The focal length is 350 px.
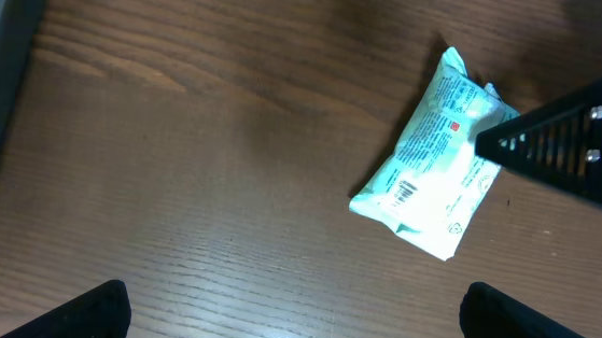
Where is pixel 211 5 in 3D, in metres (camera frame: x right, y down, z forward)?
(-0.067, -0.122, 0.262)

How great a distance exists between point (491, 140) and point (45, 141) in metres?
0.305

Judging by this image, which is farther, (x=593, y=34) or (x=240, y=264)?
(x=593, y=34)

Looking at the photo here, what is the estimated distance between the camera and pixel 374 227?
0.870ft

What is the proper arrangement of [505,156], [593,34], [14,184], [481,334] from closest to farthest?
[481,334] → [505,156] → [14,184] → [593,34]

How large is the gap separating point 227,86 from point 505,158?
0.625ft

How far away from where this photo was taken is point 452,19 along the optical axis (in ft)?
0.899

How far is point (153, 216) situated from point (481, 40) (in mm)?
285

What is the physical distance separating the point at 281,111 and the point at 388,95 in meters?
0.082

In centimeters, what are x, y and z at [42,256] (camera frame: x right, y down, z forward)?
(-19.0, 6.5, 24.9)

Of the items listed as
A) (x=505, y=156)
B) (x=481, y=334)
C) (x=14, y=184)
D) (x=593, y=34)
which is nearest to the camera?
(x=481, y=334)

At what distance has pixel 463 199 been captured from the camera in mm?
242

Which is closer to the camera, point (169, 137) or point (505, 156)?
point (505, 156)

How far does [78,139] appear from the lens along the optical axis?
25.3cm

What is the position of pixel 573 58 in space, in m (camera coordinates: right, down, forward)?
(0.215, -0.087, 0.280)

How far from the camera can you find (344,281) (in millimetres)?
263

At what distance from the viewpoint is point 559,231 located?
0.902ft

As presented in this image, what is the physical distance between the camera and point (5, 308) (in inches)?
9.69

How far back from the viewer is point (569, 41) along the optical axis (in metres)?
0.280

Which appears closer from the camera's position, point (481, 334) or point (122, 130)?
point (481, 334)

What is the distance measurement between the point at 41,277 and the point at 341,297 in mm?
223

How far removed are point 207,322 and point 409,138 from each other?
0.199 m

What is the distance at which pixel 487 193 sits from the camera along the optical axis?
27.2 centimetres
